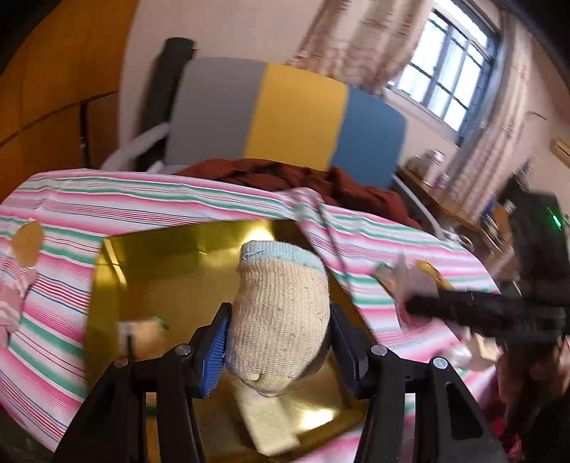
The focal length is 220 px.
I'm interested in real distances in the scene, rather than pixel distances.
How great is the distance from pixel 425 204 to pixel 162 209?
1.210 metres

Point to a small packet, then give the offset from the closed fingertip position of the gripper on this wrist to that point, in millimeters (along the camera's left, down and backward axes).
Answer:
[141,333], offset (139, 50, -47)

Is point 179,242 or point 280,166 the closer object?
point 179,242

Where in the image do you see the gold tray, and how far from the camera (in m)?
(149, 270), 0.256 m

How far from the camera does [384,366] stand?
0.064 meters

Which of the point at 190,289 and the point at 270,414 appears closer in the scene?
the point at 270,414

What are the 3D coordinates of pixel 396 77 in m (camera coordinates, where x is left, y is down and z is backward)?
(-0.604, -0.894, -0.752)

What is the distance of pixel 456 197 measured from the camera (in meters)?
1.268

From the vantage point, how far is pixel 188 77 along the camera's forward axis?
687mm

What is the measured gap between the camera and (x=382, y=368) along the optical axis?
64mm

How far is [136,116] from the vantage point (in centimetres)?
94.6

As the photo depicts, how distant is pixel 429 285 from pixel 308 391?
0.532 ft

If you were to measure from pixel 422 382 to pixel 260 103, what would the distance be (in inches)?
39.11

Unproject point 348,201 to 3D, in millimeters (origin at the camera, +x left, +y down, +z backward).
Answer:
(-233, -161, -709)

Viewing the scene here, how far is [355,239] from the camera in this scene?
431mm

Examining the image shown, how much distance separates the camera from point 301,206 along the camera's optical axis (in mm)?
460

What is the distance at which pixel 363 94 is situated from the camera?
0.794 m

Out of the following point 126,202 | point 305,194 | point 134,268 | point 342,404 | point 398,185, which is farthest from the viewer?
point 398,185

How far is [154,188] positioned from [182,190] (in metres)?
0.063
